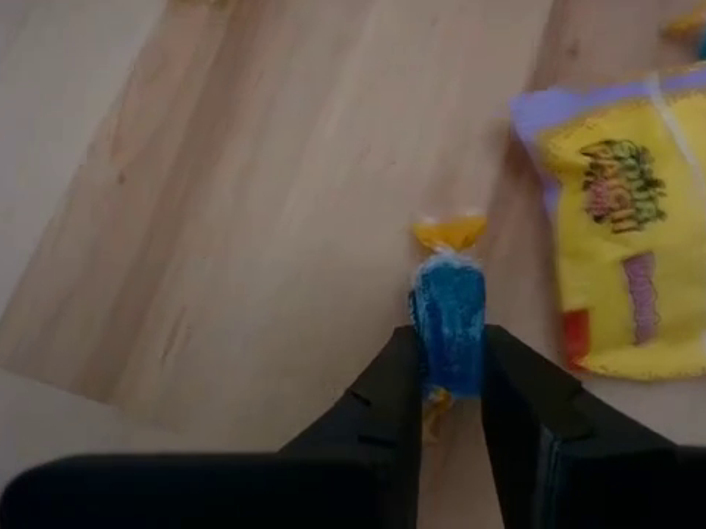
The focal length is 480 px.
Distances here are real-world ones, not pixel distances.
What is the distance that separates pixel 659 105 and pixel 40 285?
0.149 metres

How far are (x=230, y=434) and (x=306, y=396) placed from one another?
0.059 feet

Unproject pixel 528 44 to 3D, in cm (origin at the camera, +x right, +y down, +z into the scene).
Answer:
(4.7, -5.9, 12.3)

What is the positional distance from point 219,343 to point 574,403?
0.242 feet

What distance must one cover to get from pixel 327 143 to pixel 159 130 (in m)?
0.038

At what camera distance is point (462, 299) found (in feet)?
0.332

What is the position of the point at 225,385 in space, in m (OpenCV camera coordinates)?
(-0.027, 0.026, 0.106)

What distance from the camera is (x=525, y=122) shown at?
0.365 ft

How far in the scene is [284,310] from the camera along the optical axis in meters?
0.109

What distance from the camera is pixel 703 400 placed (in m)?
0.111

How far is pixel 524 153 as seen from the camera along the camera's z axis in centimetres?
11.8

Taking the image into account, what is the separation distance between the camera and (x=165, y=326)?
10.7cm

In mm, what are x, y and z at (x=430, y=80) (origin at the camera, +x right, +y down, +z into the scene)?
(20, -47, 120)

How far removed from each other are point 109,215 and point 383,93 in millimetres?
70

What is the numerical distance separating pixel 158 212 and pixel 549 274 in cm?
9.3

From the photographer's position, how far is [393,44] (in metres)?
0.121

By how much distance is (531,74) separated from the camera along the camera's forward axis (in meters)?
0.122

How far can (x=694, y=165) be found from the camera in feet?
0.351
